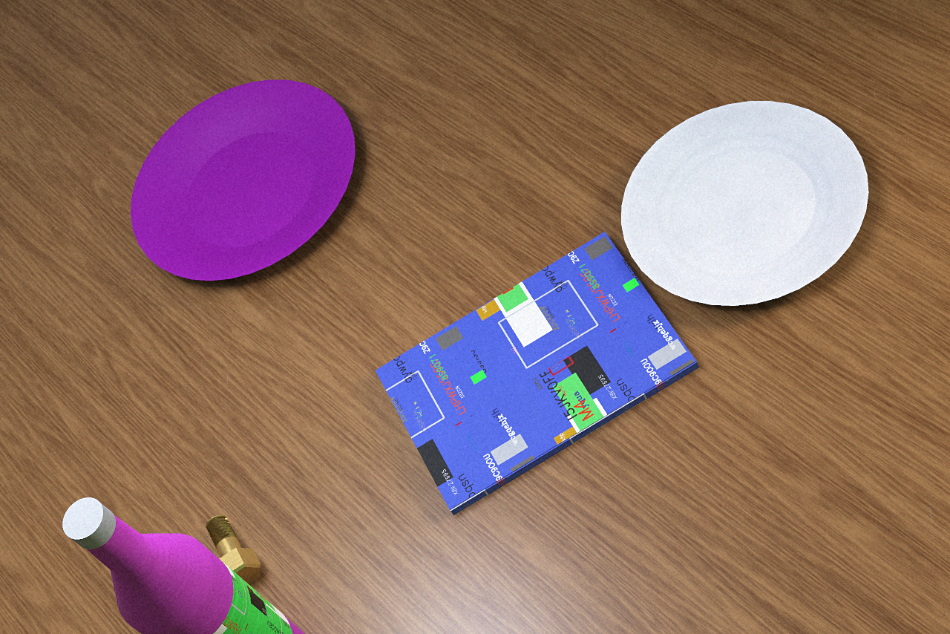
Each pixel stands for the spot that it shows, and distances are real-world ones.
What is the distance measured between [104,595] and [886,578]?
26.07 inches

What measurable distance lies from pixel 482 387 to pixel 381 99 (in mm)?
371

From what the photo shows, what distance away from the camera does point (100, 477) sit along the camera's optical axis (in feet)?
4.686

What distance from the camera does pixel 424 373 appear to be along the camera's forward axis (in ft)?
4.477

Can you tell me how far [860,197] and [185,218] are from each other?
0.659 meters

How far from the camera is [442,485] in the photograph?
51.23 inches

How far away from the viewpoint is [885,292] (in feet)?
4.189

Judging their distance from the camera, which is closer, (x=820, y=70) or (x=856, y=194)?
(x=856, y=194)

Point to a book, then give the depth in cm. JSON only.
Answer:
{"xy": [534, 372], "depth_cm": 133.0}

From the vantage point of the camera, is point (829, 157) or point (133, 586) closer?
point (133, 586)

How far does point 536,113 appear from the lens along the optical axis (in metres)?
1.490

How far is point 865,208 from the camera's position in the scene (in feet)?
4.279

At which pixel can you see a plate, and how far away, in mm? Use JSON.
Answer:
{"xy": [243, 180], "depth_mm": 1558}

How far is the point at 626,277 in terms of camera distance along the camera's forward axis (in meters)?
1.351

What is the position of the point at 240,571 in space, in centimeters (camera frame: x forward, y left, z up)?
(129.9, 19.5, -21.1)

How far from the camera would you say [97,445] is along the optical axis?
1449mm

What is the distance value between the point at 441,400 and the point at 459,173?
250 mm

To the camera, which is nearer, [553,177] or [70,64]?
[553,177]

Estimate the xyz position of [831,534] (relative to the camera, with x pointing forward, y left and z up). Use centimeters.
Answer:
(118.6, -27.1, -16.5)
